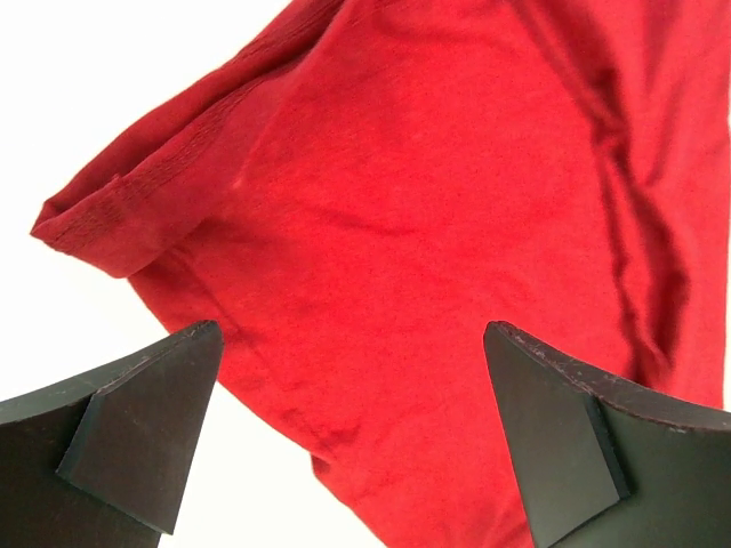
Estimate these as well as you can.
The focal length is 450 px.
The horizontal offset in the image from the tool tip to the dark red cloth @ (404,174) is 22 millimetres right.
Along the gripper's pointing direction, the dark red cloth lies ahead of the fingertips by 83 millimetres.
